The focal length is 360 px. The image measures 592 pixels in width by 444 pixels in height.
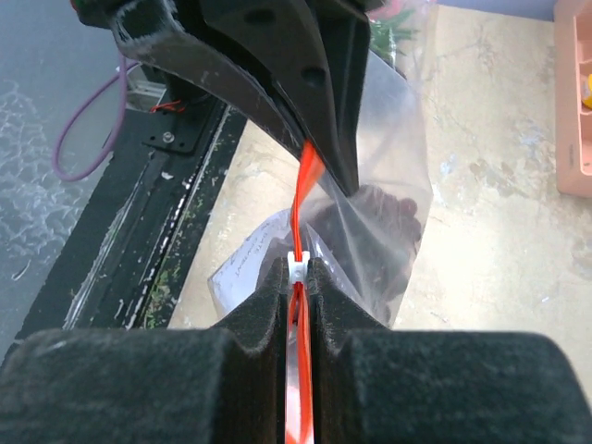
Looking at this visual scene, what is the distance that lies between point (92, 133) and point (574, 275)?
23.45 inches

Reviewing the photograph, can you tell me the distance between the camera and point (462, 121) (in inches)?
18.31

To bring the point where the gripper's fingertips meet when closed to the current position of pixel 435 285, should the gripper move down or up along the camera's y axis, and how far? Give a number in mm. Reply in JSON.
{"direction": "down", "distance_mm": 47}

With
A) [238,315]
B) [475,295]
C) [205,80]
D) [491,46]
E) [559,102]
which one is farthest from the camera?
[491,46]

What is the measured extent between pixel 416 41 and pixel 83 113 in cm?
44.1

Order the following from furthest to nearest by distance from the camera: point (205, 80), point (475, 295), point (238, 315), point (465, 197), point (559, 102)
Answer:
point (559, 102) > point (465, 197) > point (475, 295) > point (205, 80) > point (238, 315)

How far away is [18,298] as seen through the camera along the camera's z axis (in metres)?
0.39

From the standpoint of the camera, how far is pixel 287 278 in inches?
4.68

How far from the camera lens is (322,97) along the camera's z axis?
0.13m

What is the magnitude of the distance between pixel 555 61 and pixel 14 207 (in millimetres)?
725

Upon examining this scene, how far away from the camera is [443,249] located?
401 mm

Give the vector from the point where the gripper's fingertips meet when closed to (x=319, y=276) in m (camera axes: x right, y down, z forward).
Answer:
(0.007, 0.000, -0.030)

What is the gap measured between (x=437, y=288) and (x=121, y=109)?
1.470 ft

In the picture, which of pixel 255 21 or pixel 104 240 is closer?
pixel 255 21

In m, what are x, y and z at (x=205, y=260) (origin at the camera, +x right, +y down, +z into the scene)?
(-0.107, 0.037, 0.405)

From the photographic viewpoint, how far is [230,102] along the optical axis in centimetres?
13.0

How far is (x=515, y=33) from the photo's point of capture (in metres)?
0.52

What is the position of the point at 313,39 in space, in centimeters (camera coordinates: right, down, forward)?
(0.3, -5.3, 10.2)

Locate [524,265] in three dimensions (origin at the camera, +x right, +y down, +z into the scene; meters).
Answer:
(0.241, 0.042, 0.391)

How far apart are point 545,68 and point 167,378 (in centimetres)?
62.3

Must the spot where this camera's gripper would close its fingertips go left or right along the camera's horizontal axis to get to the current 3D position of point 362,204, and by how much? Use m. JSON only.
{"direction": "right", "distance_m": 0.033}

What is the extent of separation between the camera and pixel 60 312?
378 mm

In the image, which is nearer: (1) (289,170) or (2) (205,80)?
(2) (205,80)

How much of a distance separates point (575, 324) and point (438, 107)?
11.61 inches

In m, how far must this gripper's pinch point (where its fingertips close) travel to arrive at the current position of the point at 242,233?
0.27

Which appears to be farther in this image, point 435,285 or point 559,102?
point 559,102

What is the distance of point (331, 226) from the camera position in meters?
0.18
